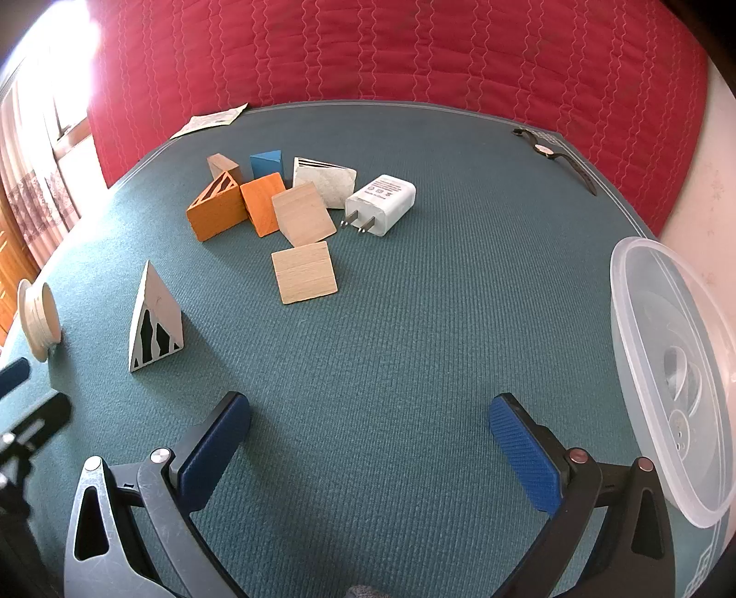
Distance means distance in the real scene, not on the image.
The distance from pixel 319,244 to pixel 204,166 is 25.0 centimetres.
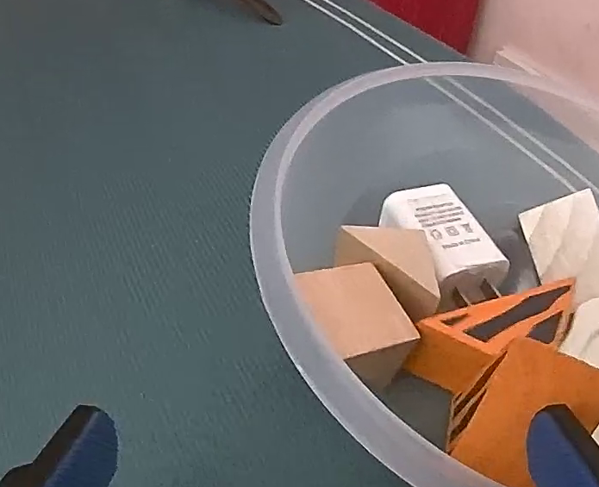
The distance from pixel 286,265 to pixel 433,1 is 75.0 centimetres.
